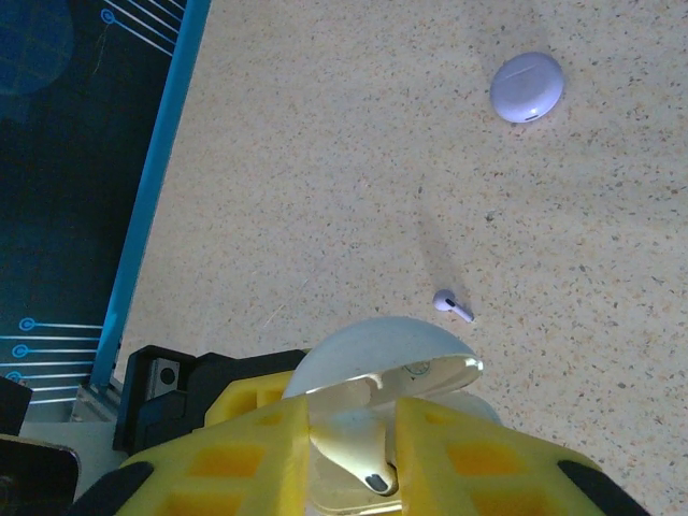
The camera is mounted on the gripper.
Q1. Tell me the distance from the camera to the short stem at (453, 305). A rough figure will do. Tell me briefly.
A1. The short stem at (453, 305) sits about 0.30 meters away.

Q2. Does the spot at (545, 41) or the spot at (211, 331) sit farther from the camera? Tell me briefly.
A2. The spot at (211, 331) lies farther out.

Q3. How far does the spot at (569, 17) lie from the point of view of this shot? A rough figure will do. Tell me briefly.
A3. The spot at (569, 17) sits about 0.30 meters away.

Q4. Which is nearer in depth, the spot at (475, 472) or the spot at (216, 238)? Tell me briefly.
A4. It's the spot at (475, 472).

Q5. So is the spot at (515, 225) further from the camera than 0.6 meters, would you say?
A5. no

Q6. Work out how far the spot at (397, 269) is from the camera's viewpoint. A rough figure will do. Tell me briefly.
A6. Roughly 0.35 meters from the viewpoint.

